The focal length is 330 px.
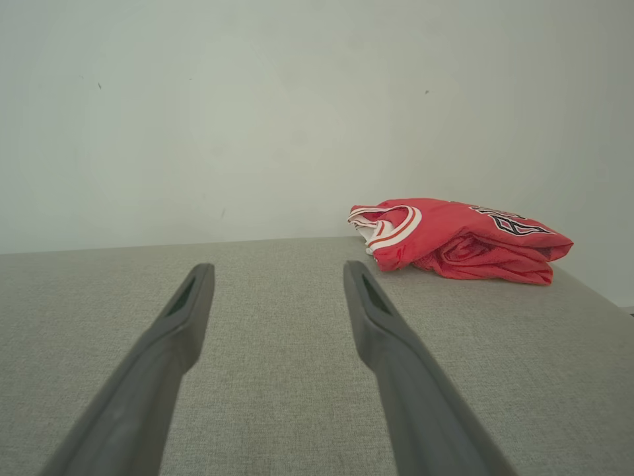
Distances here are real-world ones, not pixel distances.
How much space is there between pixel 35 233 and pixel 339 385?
2.446 feet

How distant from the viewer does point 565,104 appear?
62.9 cm

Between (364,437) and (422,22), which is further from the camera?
(422,22)

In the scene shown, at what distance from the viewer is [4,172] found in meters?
0.587

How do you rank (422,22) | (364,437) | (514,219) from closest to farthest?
(364,437)
(514,219)
(422,22)

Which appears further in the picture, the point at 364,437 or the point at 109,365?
the point at 109,365

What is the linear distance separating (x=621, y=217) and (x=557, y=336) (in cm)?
61.5

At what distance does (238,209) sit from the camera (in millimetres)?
651

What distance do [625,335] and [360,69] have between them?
0.517 meters

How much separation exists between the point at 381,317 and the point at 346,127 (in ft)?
1.895

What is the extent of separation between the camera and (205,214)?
64.9 centimetres

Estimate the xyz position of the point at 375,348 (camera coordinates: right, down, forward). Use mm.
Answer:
(14, 28, 81)

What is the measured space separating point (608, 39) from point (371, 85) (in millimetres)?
416

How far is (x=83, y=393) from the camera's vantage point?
216mm

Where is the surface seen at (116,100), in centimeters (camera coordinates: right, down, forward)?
(-36.3, -25.0, 56.5)

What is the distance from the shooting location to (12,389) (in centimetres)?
21.6

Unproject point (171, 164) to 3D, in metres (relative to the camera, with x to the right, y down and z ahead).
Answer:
(-0.283, -0.143, 0.611)

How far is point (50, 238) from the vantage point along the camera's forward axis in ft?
2.094

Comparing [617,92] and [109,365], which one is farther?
[617,92]

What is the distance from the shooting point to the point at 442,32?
0.576 m

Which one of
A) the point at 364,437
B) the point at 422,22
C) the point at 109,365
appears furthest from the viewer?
the point at 422,22

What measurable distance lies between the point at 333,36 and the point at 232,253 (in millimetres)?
405

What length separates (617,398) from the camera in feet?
0.764
